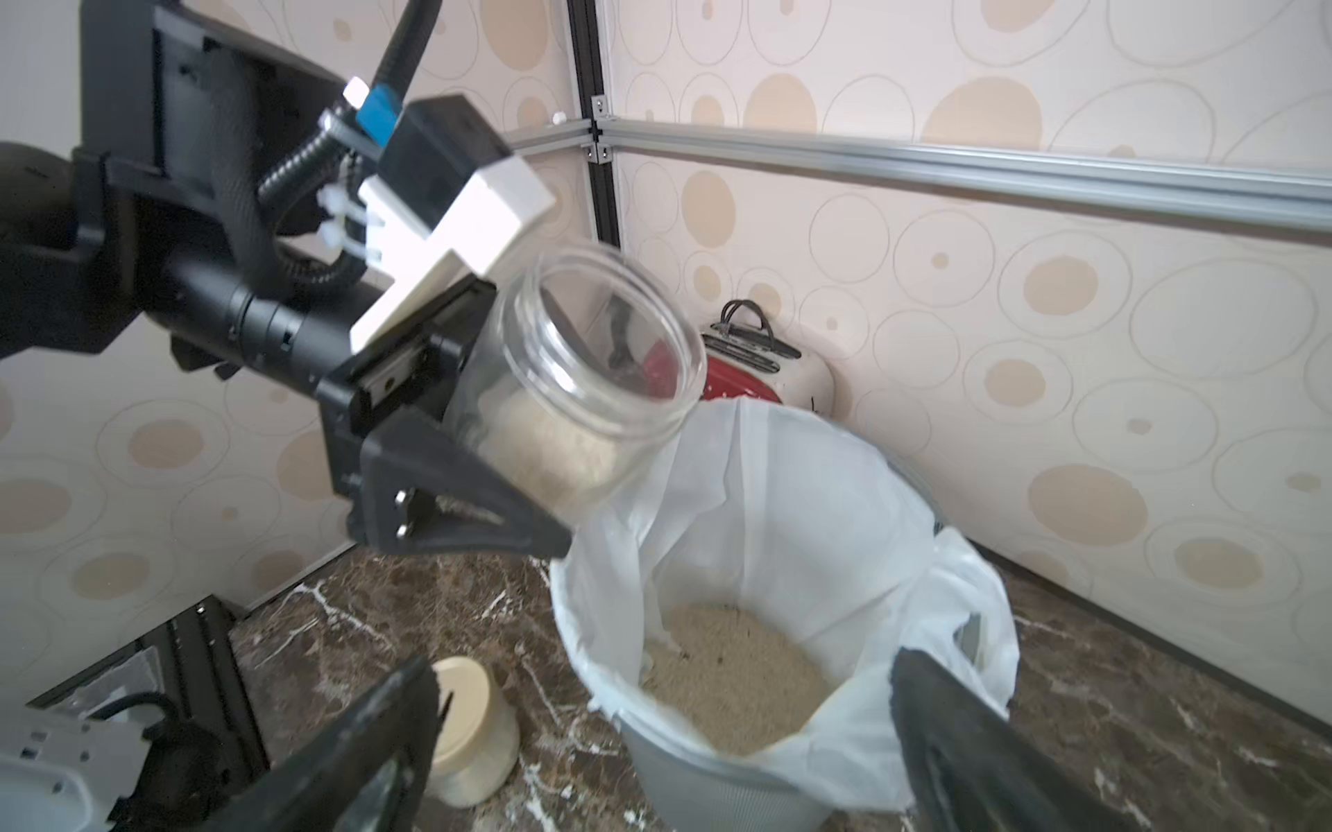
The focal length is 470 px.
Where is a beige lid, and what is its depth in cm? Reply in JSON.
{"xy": [465, 680], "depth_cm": 40.8}
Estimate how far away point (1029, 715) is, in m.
0.468
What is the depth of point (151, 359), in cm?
49.2
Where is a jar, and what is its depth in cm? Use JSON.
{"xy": [580, 385], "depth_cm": 14.4}
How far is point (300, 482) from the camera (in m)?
0.644
